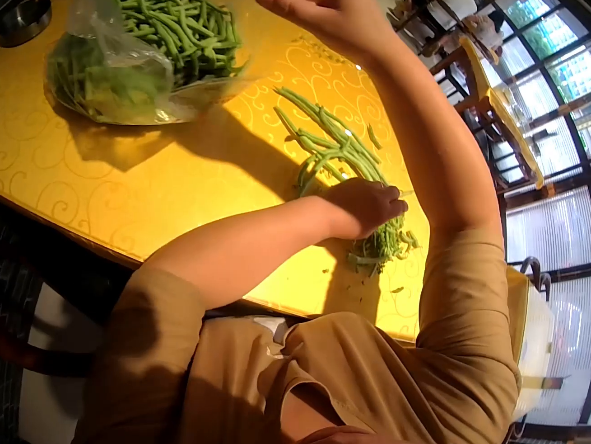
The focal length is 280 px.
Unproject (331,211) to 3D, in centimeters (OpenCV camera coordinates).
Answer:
(4.4, -1.2, 33.9)

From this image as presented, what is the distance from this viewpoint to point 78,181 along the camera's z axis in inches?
10.33

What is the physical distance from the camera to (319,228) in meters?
0.34

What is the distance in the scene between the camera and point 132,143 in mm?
307

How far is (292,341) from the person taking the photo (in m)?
0.29

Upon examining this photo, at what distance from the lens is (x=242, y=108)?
398 millimetres

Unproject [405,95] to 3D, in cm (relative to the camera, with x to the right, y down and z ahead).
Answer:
(9.5, -10.4, 20.1)

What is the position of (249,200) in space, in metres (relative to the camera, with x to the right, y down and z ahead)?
(-0.061, -0.028, 0.364)

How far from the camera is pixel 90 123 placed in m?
0.28

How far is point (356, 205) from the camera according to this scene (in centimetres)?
34.5

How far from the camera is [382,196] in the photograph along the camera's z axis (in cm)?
34.1

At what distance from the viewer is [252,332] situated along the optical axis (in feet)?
0.92

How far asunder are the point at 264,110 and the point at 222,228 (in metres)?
0.22
